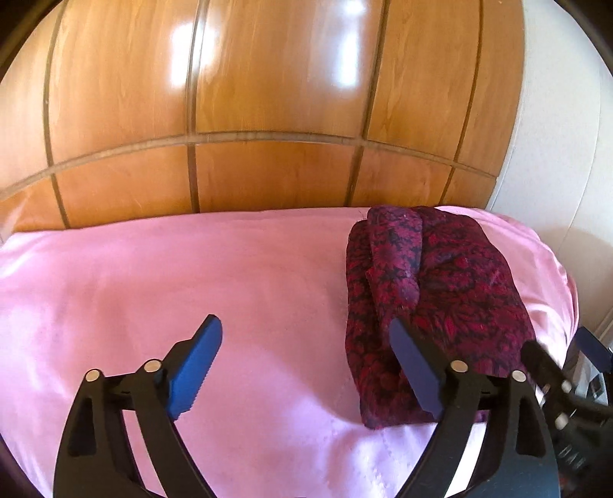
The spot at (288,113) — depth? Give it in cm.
Maybe 45 centimetres.
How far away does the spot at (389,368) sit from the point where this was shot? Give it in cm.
Roughly 14 centimetres.
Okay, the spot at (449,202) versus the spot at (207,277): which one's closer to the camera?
The spot at (207,277) sits closer.
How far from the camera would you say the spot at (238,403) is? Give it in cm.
Estimated at 17 centimetres.
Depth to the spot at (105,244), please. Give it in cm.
It's roughly 31 centimetres from the lens.
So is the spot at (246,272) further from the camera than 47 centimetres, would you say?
No
